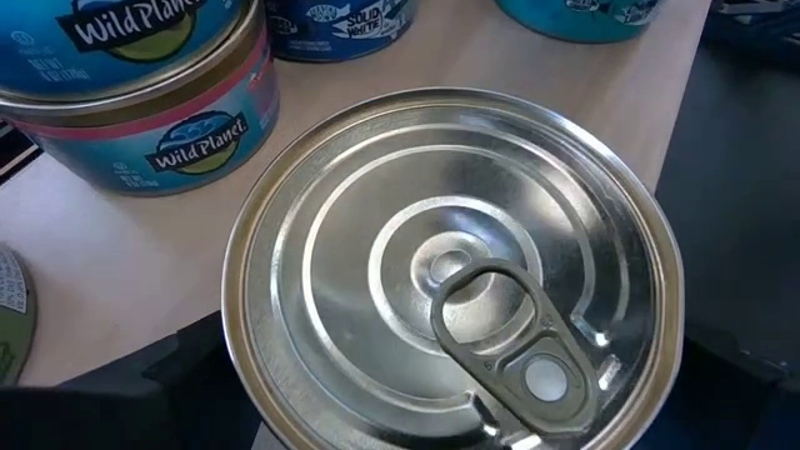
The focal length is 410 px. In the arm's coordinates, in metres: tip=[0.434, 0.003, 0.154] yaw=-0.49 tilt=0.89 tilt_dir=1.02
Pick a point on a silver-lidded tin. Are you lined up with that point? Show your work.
Silver-lidded tin: pixel (451, 270)
Going straight down, the gripper lands at: (440, 299)
Gap right in the image ≈ -0.003 m
Gap up in the image ≈ -0.006 m (measured parallel to the ground, though from here the point appears above the landing spot)
Image right, in the arm's axes = (cos(yaw), sin(yaw)) = (cos(-0.49), sin(-0.49)) = (0.882, -0.471)
Image up, in the arm's axes = (-sin(yaw), cos(yaw)) = (0.471, 0.882)
Move = gap right · image right + gap up · image up = -0.003 · (0.882, -0.471) + (-0.006) · (0.471, 0.882) = (-0.005, -0.004) m
New position = tip + move = (0.434, 0.003) + (-0.005, -0.004) = (0.429, -0.001) m
Length of the move = √((-0.005)² + (-0.004)²) = 0.006 m
Lined up (within 0.02 m)? 0.006 < 0.02, so yes
